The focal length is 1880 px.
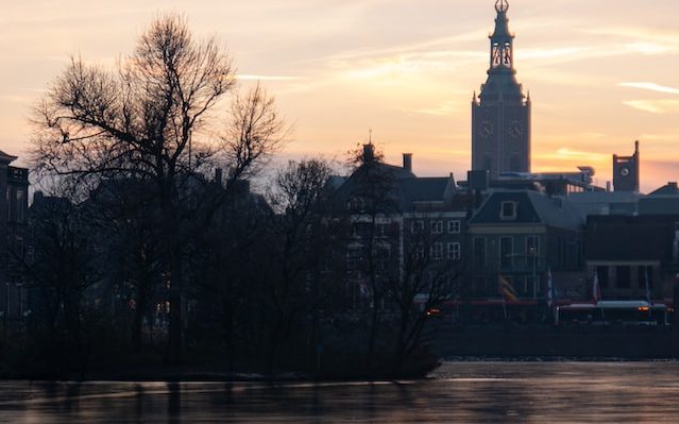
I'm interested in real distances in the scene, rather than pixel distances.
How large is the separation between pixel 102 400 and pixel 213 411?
8.39m

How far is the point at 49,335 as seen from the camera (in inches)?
3030

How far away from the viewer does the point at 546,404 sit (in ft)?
172

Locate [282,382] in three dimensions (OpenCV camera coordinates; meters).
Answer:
(-2.29, 6.80, 74.82)

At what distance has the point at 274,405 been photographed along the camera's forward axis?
51.5 metres

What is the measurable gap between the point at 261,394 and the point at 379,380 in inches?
734

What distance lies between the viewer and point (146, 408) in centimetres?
4880

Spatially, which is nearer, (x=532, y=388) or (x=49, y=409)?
(x=49, y=409)

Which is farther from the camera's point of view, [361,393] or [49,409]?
[361,393]

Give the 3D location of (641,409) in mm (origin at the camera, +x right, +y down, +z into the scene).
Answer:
(7925, 5192, 49306)

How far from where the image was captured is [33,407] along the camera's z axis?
49.4 metres

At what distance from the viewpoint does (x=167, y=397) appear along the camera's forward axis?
56.5m

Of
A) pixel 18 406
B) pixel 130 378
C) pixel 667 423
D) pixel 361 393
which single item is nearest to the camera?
pixel 667 423

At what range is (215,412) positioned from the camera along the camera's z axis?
46455mm

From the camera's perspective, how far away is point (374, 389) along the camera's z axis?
66.9 metres

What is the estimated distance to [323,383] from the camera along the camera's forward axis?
74.7 m

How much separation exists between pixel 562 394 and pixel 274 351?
63.5ft

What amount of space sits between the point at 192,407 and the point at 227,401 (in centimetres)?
466

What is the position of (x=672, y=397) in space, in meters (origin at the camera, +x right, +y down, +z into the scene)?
(10.30, 5.76, 58.15)

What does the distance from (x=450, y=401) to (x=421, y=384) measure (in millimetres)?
17647

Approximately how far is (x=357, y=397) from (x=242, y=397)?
3.72 meters

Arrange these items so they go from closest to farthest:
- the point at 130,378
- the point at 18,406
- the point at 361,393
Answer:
the point at 18,406 → the point at 361,393 → the point at 130,378

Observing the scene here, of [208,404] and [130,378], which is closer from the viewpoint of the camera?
[208,404]
